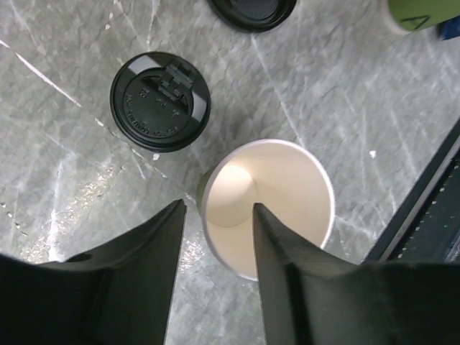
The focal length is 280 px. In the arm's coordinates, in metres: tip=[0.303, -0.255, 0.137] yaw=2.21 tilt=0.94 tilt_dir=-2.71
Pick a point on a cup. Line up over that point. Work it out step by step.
Cup: pixel (272, 172)
Where the gripper would land: (188, 195)
Error right in the image ~ 0.065 m
Error up in the image ~ 0.022 m
Image right, in the arm's axes = (cos(yaw), sin(yaw)) = (cos(2.21), sin(2.21)) = (-0.597, 0.803)
Image up, in the arm's axes = (-sin(yaw), cos(yaw)) = (-0.803, -0.597)
Move = error right * image right + error up * image up = 0.065 * (-0.597, 0.803) + 0.022 * (-0.803, -0.597) = (-0.056, 0.039) m
Goal = tip + move = (0.303, -0.255) + (-0.056, 0.039) = (0.247, -0.216) m
Distance to move = sqrt((-0.056)**2 + 0.039**2) = 0.068 m
Lined up before the move (within 0.02 m)? 0.068 >= 0.02, so no
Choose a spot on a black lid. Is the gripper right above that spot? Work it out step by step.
Black lid: pixel (160, 97)
Where the gripper would land: (188, 195)
Error right in the image ~ -0.028 m
Error up in the image ~ 0.086 m
Image right, in the arm's axes = (cos(yaw), sin(yaw)) = (cos(2.21), sin(2.21)) = (-0.597, 0.803)
Image up, in the arm's axes = (-sin(yaw), cos(yaw)) = (-0.803, -0.597)
Move = error right * image right + error up * image up = -0.028 * (-0.597, 0.803) + 0.086 * (-0.803, -0.597) = (-0.052, -0.074) m
Goal = tip + move = (0.303, -0.255) + (-0.052, -0.074) = (0.251, -0.329) m
Distance to move = sqrt((-0.052)**2 + (-0.074)**2) = 0.090 m
Lined up (within 0.02 m)? 0.090 >= 0.02, so no
